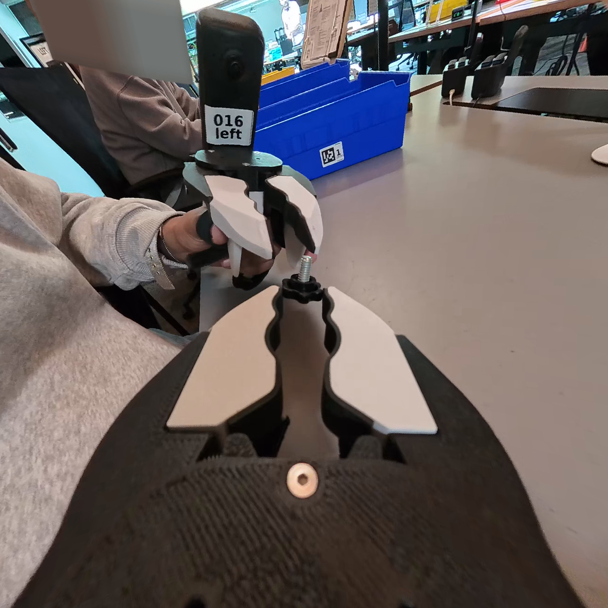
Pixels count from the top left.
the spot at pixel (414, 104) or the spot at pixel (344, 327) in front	spot at pixel (344, 327)
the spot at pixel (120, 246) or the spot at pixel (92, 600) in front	spot at pixel (92, 600)
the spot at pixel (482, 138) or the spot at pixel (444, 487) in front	spot at pixel (444, 487)
